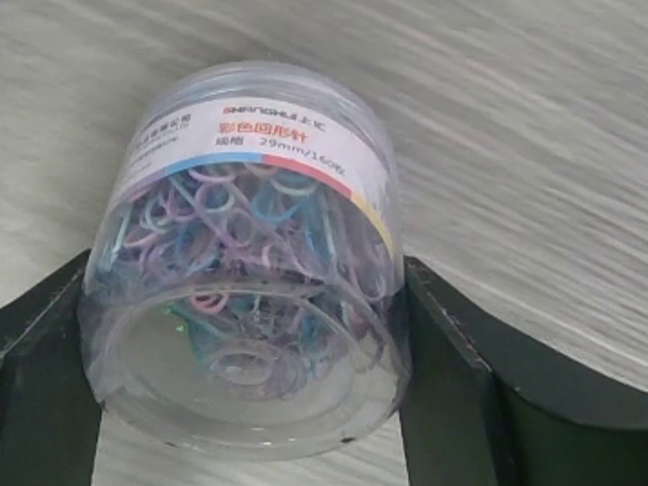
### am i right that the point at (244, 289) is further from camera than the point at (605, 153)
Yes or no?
No

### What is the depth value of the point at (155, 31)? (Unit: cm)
Estimated at 16.9 centimeters.

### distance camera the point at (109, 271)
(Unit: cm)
Depth: 11.9 centimeters.

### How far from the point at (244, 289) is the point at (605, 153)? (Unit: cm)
Best guess: 13.0 centimeters.

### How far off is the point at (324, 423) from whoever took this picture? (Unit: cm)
Its depth is about 13.2 centimeters.

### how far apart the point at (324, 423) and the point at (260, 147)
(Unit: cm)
Looks like 5.1 centimeters.

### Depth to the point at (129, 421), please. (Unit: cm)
The camera is 13.0 centimeters from the point at (129, 421).

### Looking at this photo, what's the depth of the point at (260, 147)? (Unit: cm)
Roughly 12.3 centimeters from the viewpoint.

